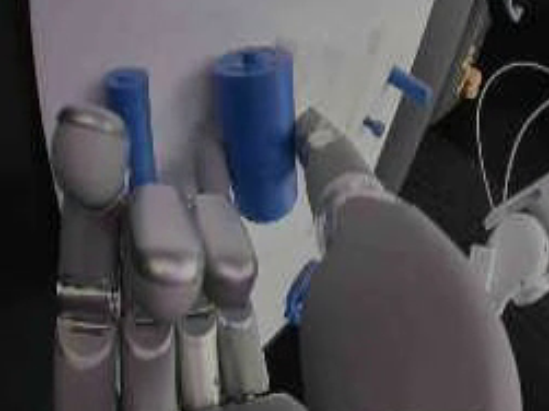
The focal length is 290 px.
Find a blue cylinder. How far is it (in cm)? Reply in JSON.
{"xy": [254, 86], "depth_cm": 10.5}
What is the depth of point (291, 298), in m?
0.345
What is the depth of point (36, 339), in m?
0.110
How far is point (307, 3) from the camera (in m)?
0.132
